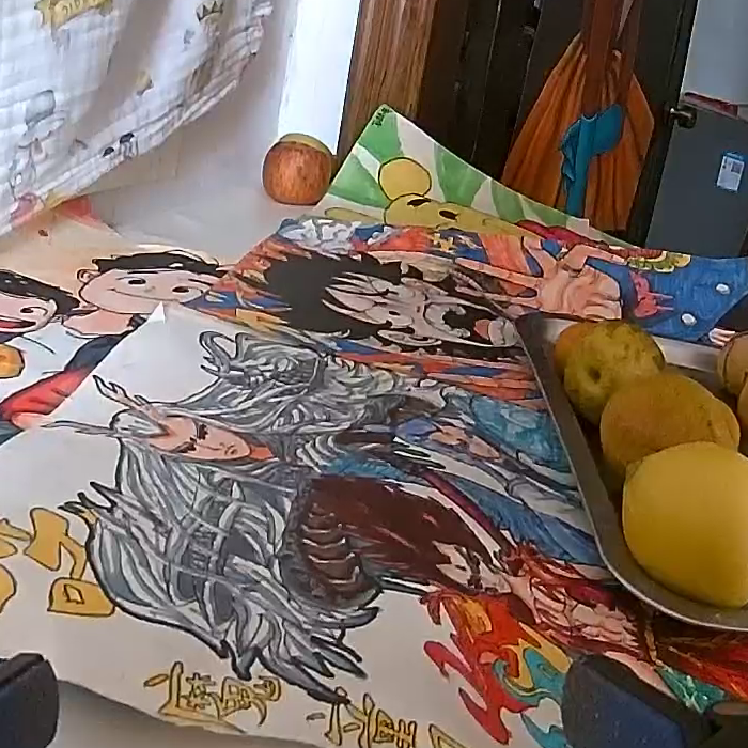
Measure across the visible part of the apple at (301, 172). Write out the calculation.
Real size ~ 6.4 cm
Opposite edges: (264, 159), (331, 183)
Size in the image = sqrt((331 - 264)**2 + (183 - 159)**2) = 71 px
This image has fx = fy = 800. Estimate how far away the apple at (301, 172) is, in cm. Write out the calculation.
Distance from the camera = focal length * real size / size in the image = 800 * 6.4 / 71 = 72.1 cm
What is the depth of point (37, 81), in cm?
36.2
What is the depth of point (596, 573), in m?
0.26
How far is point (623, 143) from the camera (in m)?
1.30
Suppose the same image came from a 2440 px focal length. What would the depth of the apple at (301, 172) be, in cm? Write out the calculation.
Distance from the camera = focal length * real size / size in the image = 2440 * 6.4 / 71 = 219.9 cm
